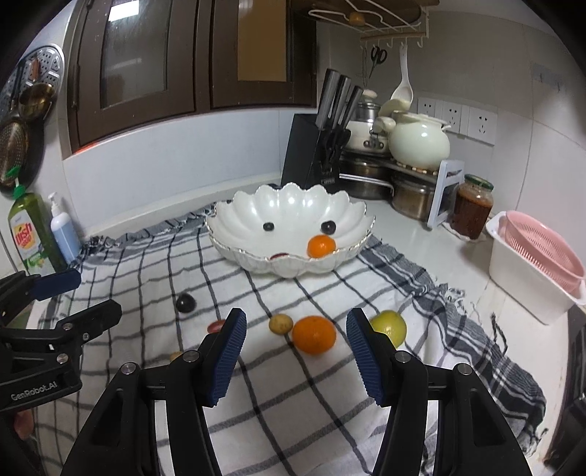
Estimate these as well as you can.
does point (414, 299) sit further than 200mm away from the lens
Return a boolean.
true
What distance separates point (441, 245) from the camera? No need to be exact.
roughly 41cm
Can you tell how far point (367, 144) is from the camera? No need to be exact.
roughly 53cm
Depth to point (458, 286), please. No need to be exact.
roughly 31cm
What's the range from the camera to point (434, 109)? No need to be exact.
roughly 46cm
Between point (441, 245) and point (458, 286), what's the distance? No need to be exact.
roughly 13cm
